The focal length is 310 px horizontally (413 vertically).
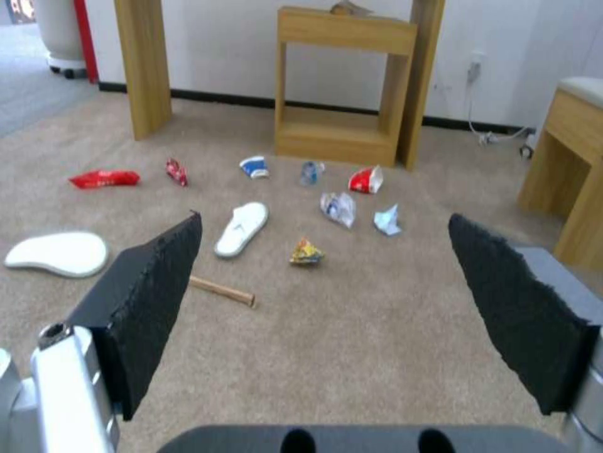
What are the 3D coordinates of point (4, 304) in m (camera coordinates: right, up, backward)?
(-0.705, -0.141, -0.706)

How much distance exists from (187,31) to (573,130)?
6.352ft

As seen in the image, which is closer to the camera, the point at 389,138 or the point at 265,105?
the point at 389,138

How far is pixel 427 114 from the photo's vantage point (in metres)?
1.952

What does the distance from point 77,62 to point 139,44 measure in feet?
3.675

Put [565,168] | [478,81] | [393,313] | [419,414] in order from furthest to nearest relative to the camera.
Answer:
[478,81] > [565,168] > [393,313] > [419,414]

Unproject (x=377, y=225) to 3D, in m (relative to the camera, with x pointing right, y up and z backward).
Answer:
(0.264, 0.000, -1.048)

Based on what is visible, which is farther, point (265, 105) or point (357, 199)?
point (265, 105)

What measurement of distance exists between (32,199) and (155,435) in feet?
2.949

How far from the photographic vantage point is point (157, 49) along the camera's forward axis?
1.558 metres

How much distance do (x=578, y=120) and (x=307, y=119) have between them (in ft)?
3.552

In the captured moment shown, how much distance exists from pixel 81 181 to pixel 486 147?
2.035 meters

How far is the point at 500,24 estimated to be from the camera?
1.736 metres

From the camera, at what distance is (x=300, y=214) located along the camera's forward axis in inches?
42.87

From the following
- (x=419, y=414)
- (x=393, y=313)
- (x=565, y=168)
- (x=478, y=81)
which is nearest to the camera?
(x=419, y=414)

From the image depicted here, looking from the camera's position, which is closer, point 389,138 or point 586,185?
point 586,185

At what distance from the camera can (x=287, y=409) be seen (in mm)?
587

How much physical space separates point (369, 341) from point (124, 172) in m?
0.991

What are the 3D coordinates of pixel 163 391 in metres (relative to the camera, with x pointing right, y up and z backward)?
(-0.273, -0.247, -0.591)

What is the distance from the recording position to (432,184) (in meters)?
1.350

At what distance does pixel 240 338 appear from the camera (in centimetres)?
69.6

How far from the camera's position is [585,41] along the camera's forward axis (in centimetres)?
174.3

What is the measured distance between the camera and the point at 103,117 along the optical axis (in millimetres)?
1630
